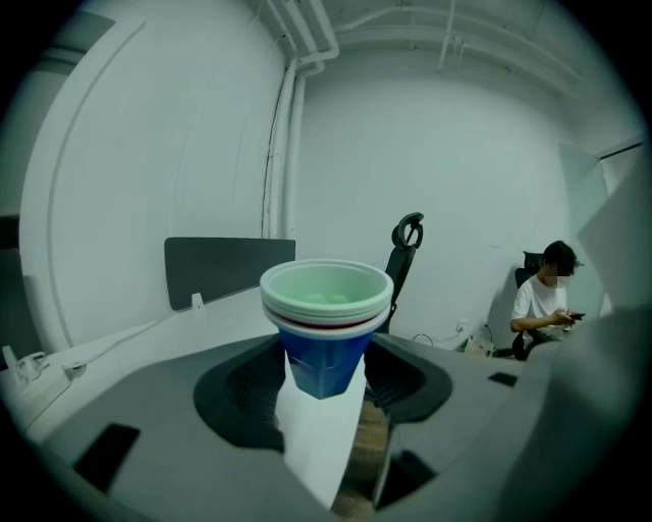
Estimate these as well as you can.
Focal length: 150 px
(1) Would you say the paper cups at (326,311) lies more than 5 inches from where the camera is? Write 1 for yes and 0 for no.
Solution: 0
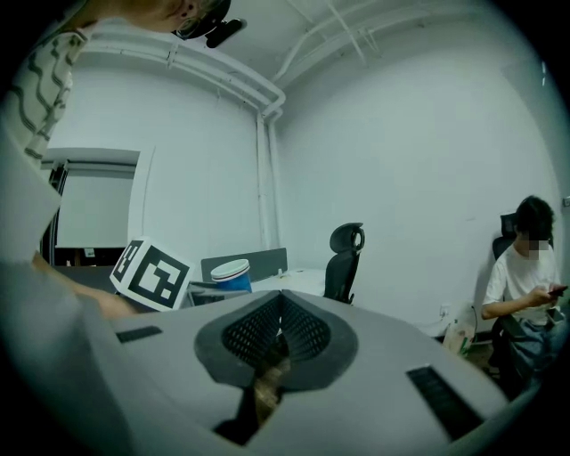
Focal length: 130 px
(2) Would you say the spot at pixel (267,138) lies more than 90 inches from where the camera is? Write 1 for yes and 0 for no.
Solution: 0
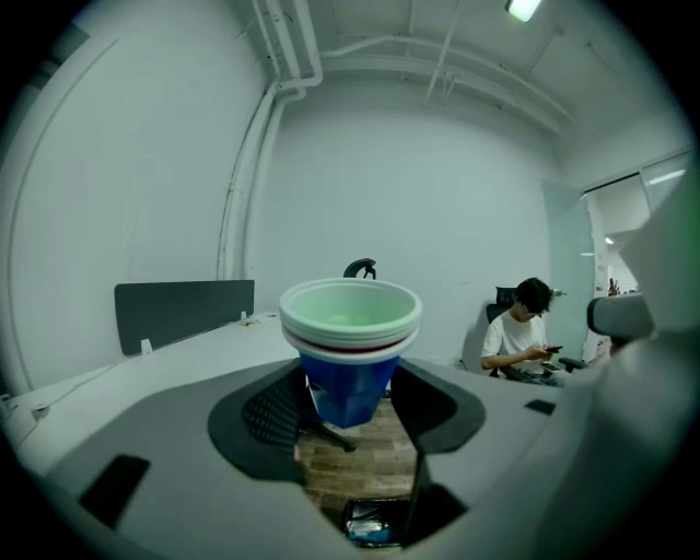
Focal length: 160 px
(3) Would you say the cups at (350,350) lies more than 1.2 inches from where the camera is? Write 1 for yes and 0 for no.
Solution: 1
